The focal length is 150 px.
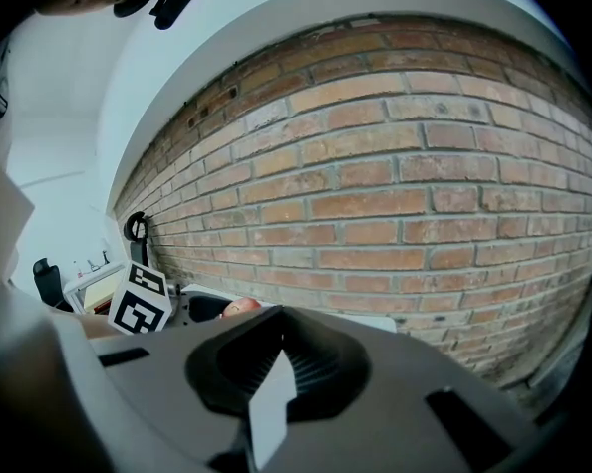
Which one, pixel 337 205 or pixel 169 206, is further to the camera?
pixel 169 206

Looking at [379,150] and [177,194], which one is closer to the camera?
[379,150]

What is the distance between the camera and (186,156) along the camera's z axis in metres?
0.40

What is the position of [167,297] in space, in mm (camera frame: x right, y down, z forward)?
(-163, 79, 150)

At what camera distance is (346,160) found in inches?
10.11

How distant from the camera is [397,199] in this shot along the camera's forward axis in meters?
0.24

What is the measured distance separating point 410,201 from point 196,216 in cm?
59.1

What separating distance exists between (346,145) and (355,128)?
0.04 metres

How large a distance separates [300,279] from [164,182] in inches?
25.87

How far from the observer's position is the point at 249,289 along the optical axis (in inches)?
18.03

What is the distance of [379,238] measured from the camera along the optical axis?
0.904ft

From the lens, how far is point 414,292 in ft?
0.90

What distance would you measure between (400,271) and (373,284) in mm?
64

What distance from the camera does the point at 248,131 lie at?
12.00 inches

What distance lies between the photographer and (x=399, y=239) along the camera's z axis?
10.27 inches

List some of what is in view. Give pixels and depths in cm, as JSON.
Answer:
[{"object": "apple", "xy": [239, 306], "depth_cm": 22.5}]

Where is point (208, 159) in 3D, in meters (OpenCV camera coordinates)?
(-0.252, -0.223, 0.370)

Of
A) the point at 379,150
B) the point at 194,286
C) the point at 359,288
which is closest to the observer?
the point at 379,150
